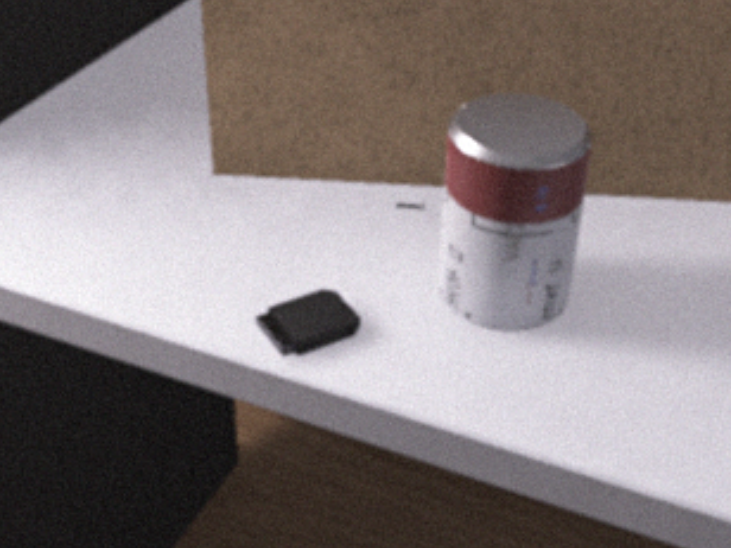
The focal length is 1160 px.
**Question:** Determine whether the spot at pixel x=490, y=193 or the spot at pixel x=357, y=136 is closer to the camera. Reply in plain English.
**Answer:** I'd say the spot at pixel x=490, y=193.

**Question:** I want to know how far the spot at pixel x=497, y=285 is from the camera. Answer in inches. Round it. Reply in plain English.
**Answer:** Roughly 24 inches.

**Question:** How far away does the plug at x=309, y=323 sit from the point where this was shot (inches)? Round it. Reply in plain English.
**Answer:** It's about 24 inches away.

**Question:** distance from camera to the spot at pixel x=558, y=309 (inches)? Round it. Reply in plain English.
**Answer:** That's 25 inches.

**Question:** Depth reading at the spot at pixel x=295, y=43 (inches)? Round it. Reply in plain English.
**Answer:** Somewhere near 27 inches.

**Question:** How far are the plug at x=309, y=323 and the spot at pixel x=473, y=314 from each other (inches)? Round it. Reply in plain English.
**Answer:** I get 3 inches.

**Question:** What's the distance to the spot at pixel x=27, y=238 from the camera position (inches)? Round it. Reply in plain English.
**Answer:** Approximately 27 inches.

